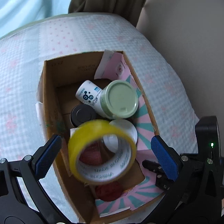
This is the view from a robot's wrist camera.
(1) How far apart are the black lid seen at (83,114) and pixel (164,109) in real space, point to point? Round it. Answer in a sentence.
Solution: It's about 0.26 meters.
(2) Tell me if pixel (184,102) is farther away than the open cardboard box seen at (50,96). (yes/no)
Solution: Yes
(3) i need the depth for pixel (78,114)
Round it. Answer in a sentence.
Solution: It's 0.20 meters away.
